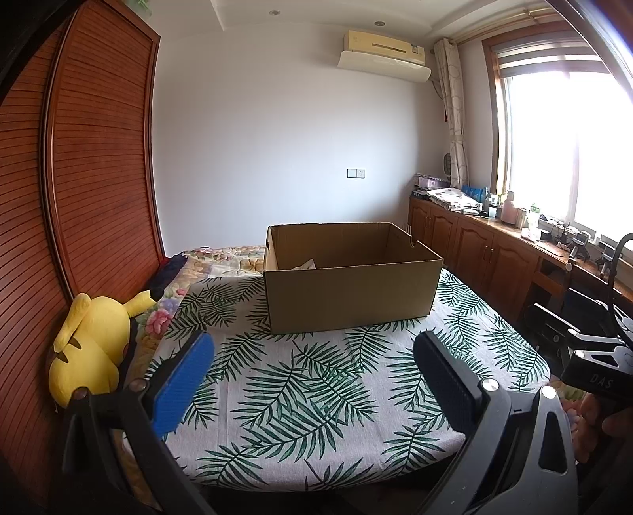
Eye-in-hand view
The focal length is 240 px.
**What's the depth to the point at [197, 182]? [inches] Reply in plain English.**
The z-distance from the camera to the point at [197, 182] is 76.4 in.

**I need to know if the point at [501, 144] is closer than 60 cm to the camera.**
no

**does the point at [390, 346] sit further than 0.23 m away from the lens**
yes

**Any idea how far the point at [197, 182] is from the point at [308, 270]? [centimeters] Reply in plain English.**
As the crow flies, the point at [197, 182] to the point at [308, 270] is 205.1 cm.

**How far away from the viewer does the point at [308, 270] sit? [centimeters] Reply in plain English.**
The depth of the point at [308, 270] is 34.9 cm.

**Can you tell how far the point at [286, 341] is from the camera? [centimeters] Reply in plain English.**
The point at [286, 341] appears at a camera distance of 38.2 cm.

